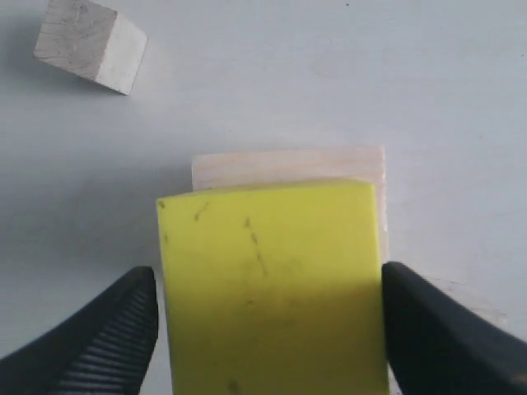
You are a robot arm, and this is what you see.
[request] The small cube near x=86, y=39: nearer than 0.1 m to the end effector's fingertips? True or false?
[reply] false
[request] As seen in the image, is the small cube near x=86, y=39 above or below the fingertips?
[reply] The small cube near x=86, y=39 appears above the fingertips in the image.
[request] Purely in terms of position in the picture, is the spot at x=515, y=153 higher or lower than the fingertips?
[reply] In the picture, the spot at x=515, y=153 appears higher than the fingertips.
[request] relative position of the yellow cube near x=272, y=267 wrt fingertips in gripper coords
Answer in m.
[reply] 0.001 m to the right, 0.014 m up and 0.006 m back to reach the yellow cube near x=272, y=267.
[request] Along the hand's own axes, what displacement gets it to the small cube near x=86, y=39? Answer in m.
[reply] The TCP reaches the small cube near x=86, y=39 after a tool-frame translation of 0.091 m to the left, 0.069 m up and 0.125 m forward.
